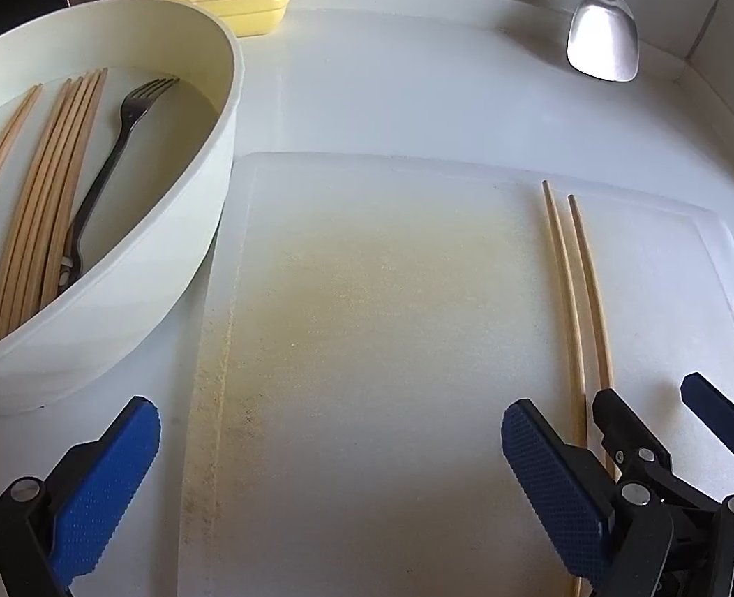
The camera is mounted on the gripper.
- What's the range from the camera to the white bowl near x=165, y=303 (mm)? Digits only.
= 162
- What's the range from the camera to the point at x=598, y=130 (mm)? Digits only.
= 310
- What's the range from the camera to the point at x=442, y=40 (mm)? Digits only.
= 349
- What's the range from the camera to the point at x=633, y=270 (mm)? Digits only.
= 223
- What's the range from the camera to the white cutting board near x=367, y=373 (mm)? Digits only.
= 175
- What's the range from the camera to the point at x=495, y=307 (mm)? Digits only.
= 198
